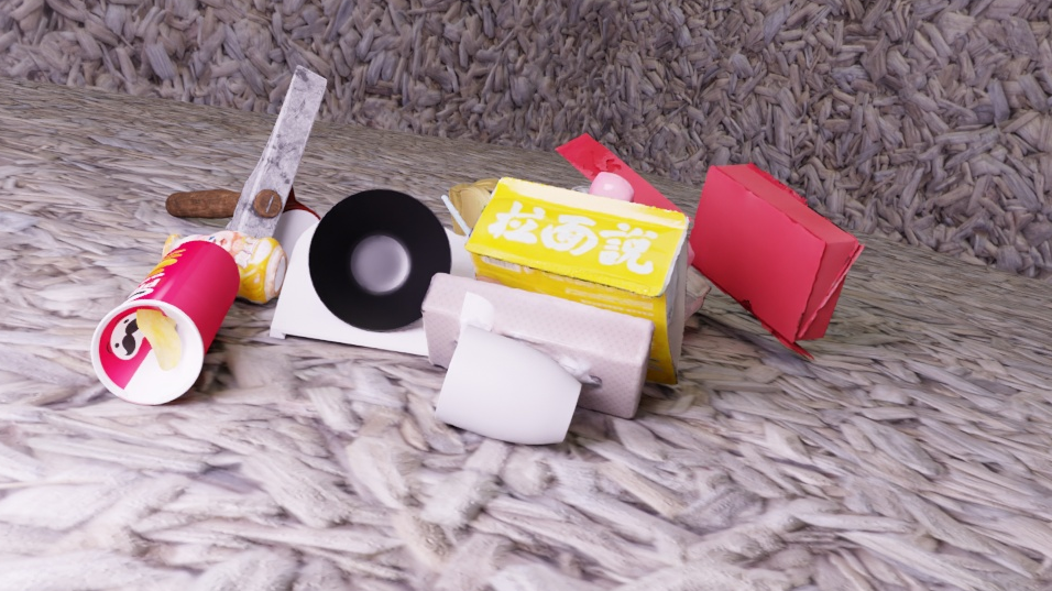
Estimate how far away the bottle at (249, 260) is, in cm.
93.6
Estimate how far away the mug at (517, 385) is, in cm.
73.0
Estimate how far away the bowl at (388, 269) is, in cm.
89.6
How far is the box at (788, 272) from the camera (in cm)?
124.9
